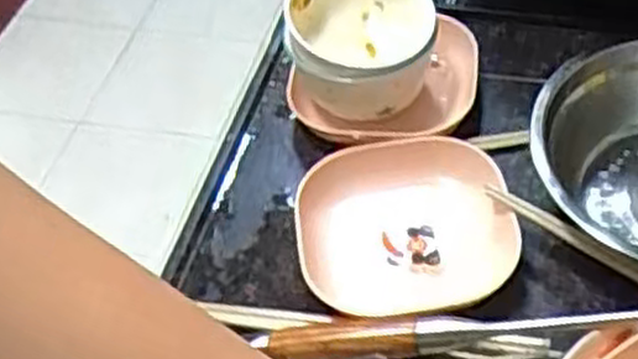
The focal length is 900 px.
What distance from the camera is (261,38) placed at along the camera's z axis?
1.88 metres

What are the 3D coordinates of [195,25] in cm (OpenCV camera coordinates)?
(-25.5, -32.6, 194.6)

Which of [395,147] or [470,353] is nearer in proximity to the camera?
[470,353]

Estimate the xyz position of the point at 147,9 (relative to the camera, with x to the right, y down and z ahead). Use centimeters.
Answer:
(-36.7, -37.1, 201.6)

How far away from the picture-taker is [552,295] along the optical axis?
1.866 ft

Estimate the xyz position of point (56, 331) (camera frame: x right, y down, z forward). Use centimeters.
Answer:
(-6.5, 3.8, 23.6)

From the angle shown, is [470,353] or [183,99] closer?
[470,353]

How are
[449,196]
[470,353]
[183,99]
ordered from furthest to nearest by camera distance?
1. [183,99]
2. [449,196]
3. [470,353]

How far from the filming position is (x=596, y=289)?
0.57 m

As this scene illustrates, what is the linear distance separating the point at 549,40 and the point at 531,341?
0.940 feet

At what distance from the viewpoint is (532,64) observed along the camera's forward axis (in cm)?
68.5

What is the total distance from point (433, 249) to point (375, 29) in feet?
0.63

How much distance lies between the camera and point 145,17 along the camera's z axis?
78.69 inches

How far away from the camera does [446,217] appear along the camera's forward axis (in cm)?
59.9

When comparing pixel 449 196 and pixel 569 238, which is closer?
pixel 569 238

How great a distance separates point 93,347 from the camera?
23.8 centimetres

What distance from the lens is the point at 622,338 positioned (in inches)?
19.72

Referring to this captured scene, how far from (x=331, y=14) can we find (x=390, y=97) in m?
0.09

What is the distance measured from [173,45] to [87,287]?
1.76m

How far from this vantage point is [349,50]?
2.251 ft

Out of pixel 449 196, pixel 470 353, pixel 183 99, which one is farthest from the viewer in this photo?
pixel 183 99

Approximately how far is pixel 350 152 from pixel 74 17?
5.179 feet

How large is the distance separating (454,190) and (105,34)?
1.56 m
